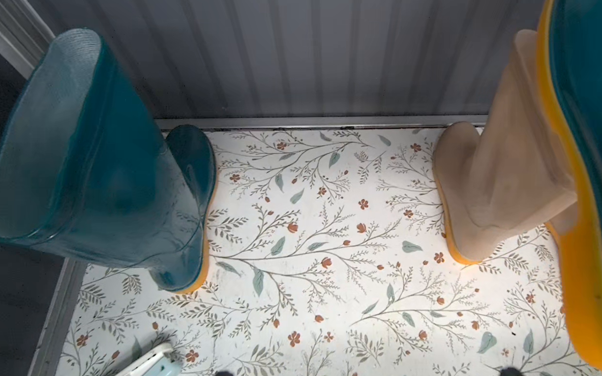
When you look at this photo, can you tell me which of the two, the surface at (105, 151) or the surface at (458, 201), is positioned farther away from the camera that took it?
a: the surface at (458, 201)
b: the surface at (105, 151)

a

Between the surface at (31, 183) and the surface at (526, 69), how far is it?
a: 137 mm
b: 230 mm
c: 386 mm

c

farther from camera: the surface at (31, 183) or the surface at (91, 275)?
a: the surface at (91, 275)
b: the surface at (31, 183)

a

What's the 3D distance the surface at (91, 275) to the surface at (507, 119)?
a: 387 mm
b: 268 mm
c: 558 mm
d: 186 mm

c

